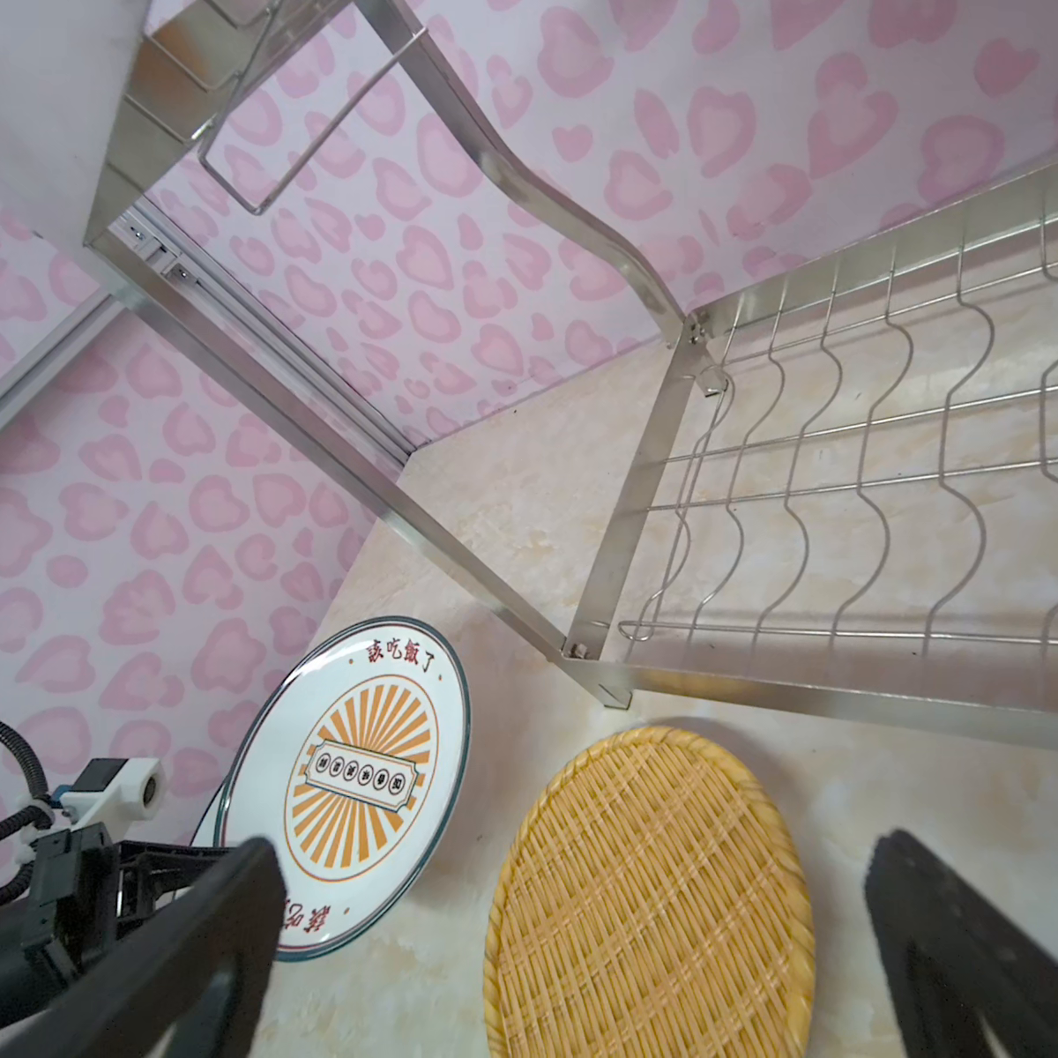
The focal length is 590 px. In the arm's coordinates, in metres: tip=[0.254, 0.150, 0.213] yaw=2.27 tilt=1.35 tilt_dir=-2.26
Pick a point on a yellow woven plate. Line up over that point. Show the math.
Yellow woven plate: pixel (645, 906)
Spot straight below the gripper: below the picture
Offset right in the picture ≈ -0.112 m
Offset up in the picture ≈ 0.061 m
Picture right, in the arm's axes = (cos(yaw), sin(yaw)) = (cos(2.27), sin(2.27)) = (-0.644, 0.765)
Picture up, in the arm's axes = (-sin(yaw), cos(yaw)) = (-0.765, -0.644)
Move = offset right · picture right + offset up · picture up = -0.112 · (-0.644, 0.765) + 0.061 · (-0.765, -0.644) = (0.025, -0.125) m
Goal = tip + move = (0.254, 0.150) + (0.025, -0.125) = (0.279, 0.025) m
Distance to move = √(0.025² + (-0.125)²) = 0.127 m
Lined up before moving (within 0.02 m)? 0.127 ≥ 0.02, so no
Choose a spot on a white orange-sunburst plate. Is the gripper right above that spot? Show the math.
White orange-sunburst plate: pixel (361, 788)
Spot straight below the gripper: below the picture
Offset right in the picture ≈ -0.291 m
Offset up in the picture ≈ 0.145 m
Picture right, in the arm's axes = (cos(yaw), sin(yaw)) = (cos(2.27), sin(2.27)) = (-0.644, 0.765)
Picture up, in the arm's axes = (-sin(yaw), cos(yaw)) = (-0.765, -0.644)
Move = offset right · picture right + offset up · picture up = -0.291 · (-0.644, 0.765) + 0.145 · (-0.765, -0.644) = (0.076, -0.316) m
Goal = tip + move = (0.254, 0.150) + (0.076, -0.316) = (0.330, -0.166) m
Distance to move = √(0.076² + (-0.316)²) = 0.325 m
Lined up (within 0.02 m)? 0.325 ≥ 0.02, so no
